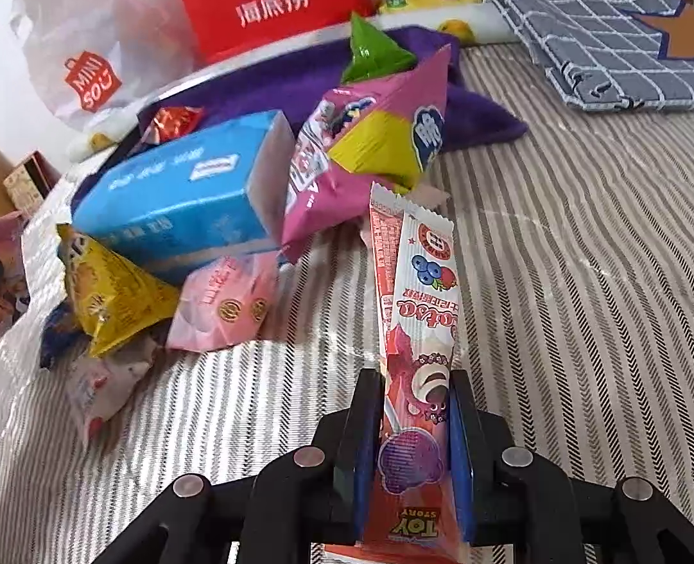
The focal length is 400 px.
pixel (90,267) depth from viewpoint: 17.4cm
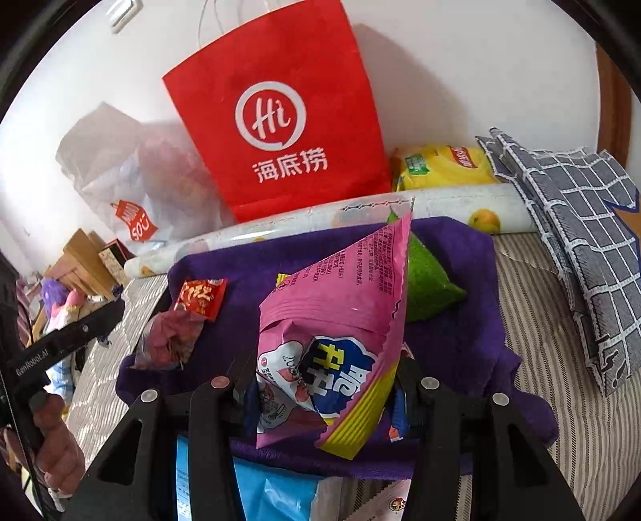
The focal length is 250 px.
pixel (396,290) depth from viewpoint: 7.9cm
